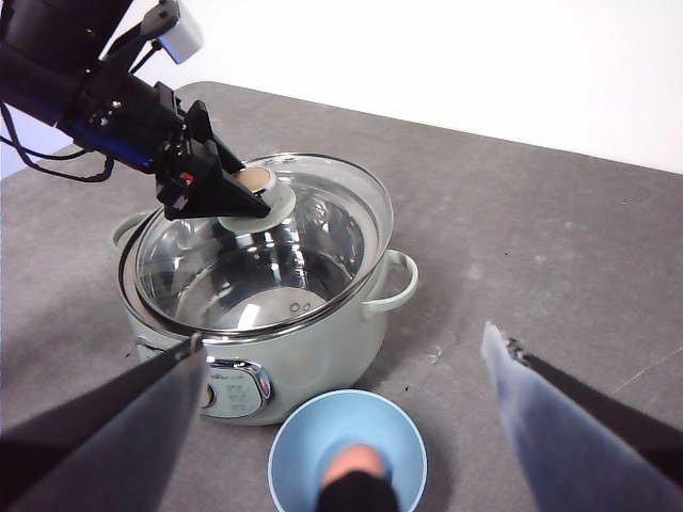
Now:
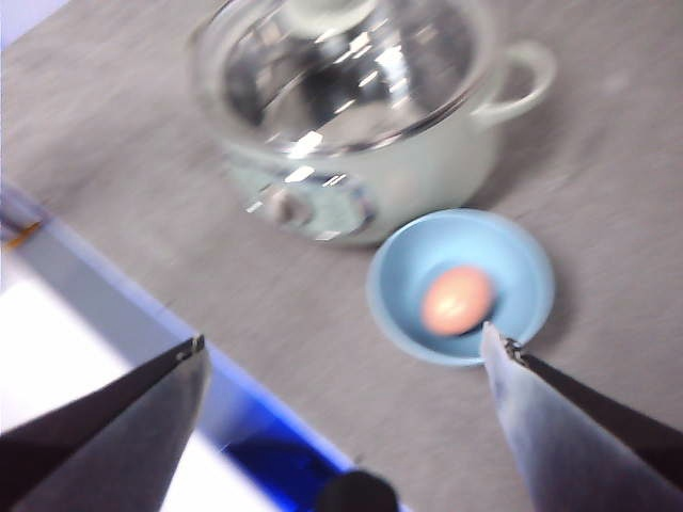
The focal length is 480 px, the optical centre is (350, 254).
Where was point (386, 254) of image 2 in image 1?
[286, 434]
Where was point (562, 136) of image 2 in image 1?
[436, 317]
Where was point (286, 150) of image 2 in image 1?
hidden
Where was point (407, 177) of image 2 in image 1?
[303, 361]
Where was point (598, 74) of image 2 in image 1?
[459, 267]
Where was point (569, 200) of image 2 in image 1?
[445, 374]
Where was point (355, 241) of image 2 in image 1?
[255, 422]
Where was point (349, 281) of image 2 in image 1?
[250, 463]
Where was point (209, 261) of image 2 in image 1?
hidden
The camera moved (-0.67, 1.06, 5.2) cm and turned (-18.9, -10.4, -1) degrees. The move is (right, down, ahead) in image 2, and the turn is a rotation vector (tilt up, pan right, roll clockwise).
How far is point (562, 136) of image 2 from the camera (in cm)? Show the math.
Match in image 1: (436, 317)
Lens distortion: small
Without the rotation = (436, 317) rotated by (18.9, 10.4, 1) degrees = (533, 158)
Disparity in x = 533 - 562 = -29 px
Pixels from centre = 533 - 350 = 183 px
Depth = (focal length * move right - pixels from centre * move ahead) / disparity = (480 * (-0.67) - 183 * 5.2) / (-29) = (-321.6 - 951.6) / (-29) = -1273.2 / (-29) = 43.9 cm
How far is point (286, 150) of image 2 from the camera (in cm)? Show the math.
Match in image 1: hidden, so can't triangulate
Estimated depth ~ 32.7 cm
